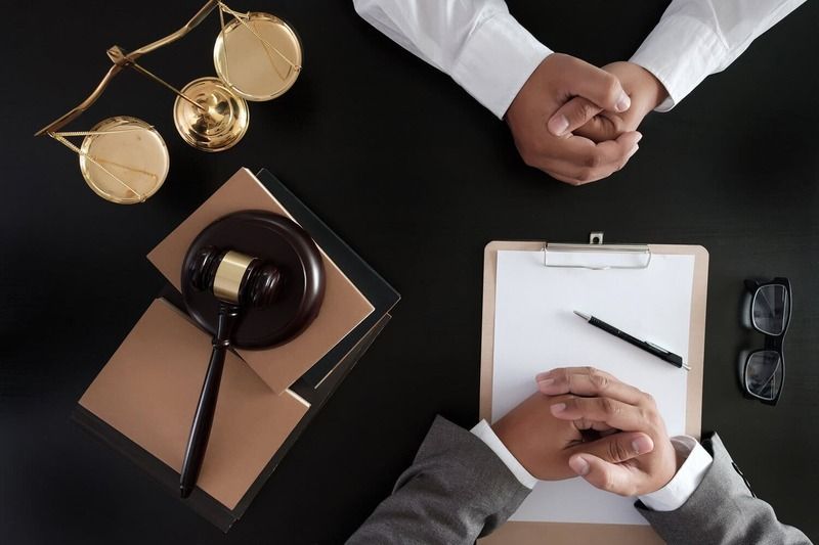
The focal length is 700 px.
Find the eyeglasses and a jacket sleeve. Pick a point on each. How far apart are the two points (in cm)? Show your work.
Eyeglasses: pixel (774, 330), depth ~ 73.6 cm
Jacket sleeve: pixel (445, 494), depth ~ 73.3 cm
Offset in the image plane ~ 38.7 cm
Depth offset = 73.6 - 73.3 = 0.3 cm
Total distance = sqrt(offset in the image plane**2 + depth offset**2) = sqrt(38.7**2 + 0.3**2) = 38.7 cm
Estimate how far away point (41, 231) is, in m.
0.75
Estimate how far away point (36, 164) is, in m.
0.75
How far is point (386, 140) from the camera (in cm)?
74.1
